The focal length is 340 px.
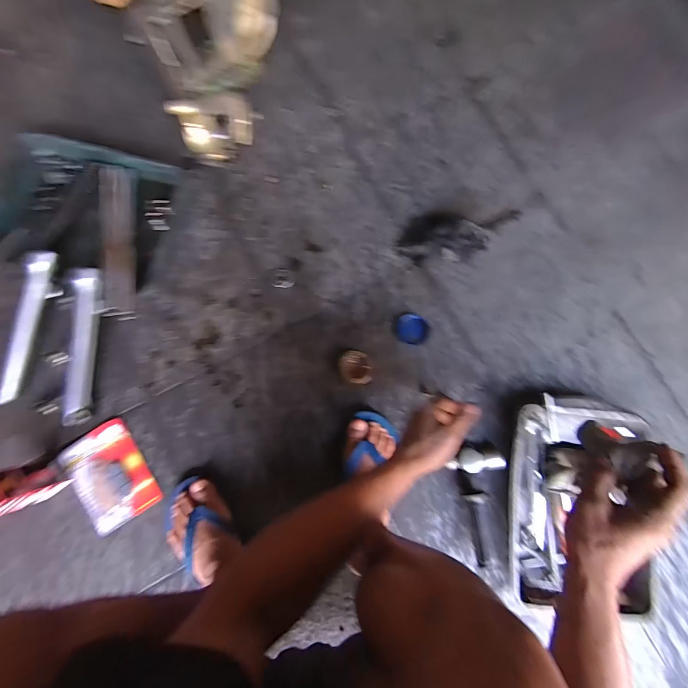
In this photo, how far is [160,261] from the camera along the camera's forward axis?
25.79 inches

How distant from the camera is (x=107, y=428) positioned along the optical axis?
623mm

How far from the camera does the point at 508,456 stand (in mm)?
606

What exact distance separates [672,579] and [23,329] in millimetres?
1237

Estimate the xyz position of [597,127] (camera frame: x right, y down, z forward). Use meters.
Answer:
(0.588, -0.503, 0.782)

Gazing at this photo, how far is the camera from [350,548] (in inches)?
15.39

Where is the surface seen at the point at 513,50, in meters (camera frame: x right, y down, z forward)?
(0.389, -0.674, 0.773)

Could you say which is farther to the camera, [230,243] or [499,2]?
[499,2]

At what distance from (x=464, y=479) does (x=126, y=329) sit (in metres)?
0.681

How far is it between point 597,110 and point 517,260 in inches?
18.21

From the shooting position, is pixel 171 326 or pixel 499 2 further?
pixel 499 2

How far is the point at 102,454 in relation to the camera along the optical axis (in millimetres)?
616

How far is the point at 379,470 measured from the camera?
423 millimetres

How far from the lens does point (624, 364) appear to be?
65.4 cm

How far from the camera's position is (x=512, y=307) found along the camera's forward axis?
2.215 ft

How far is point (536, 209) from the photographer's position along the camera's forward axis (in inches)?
27.90

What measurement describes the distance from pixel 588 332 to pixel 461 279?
269mm

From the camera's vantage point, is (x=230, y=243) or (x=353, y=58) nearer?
(x=230, y=243)

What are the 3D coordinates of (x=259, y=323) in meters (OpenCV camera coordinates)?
(-0.165, -0.041, 0.660)

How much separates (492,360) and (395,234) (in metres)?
0.316

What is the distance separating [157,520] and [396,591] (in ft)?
1.697
